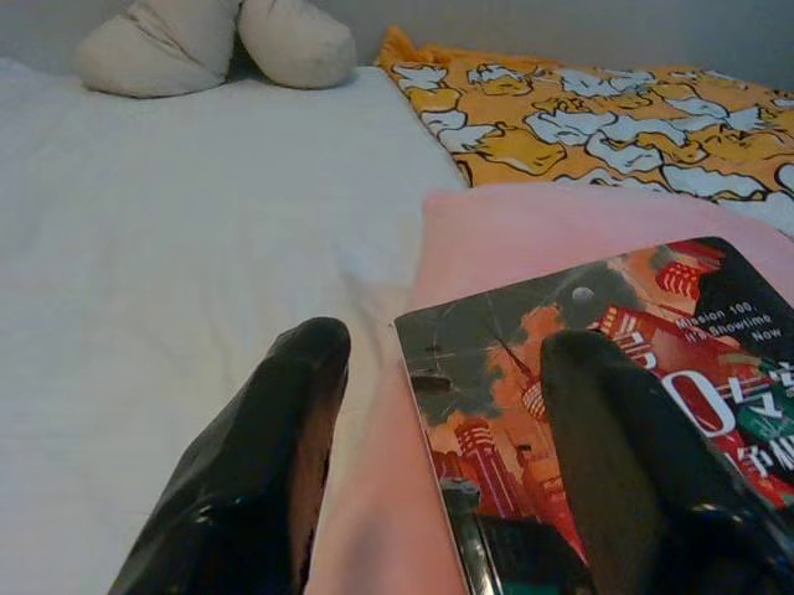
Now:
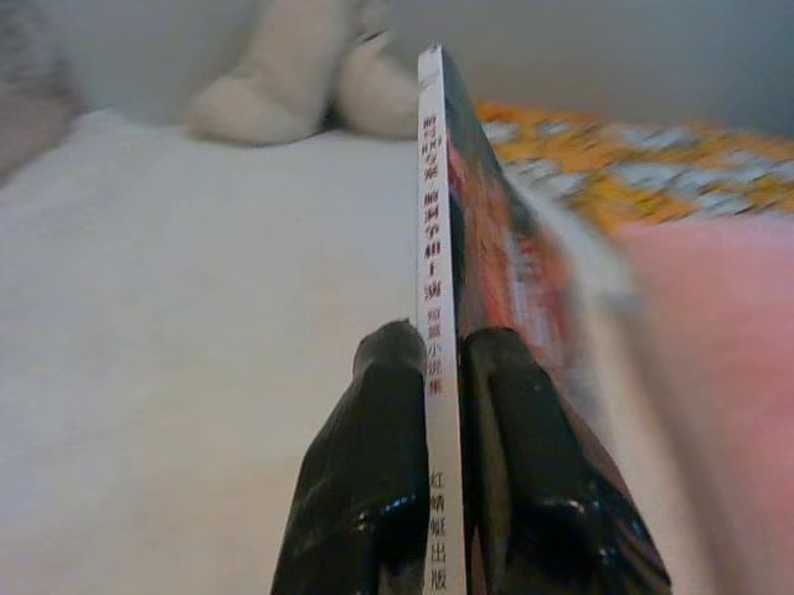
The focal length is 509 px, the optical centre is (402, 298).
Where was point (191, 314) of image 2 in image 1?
out of view
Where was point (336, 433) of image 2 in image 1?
on the gripper
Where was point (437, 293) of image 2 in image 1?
moved
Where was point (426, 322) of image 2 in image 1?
moved
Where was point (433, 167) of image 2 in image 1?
moved
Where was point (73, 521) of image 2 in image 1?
out of view
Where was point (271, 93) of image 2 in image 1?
[156, 39]
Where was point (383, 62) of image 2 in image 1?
[283, 3]
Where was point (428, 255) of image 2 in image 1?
moved
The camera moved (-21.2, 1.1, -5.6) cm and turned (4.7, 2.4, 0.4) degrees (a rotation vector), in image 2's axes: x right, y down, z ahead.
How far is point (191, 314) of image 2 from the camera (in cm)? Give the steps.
Same point in image 1: out of view, so can't triangulate
Estimated depth ~ 45.8 cm
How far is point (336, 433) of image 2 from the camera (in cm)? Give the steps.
Same point in image 1: it moves with the camera, so can't triangulate
Estimated depth ~ 6.9 cm
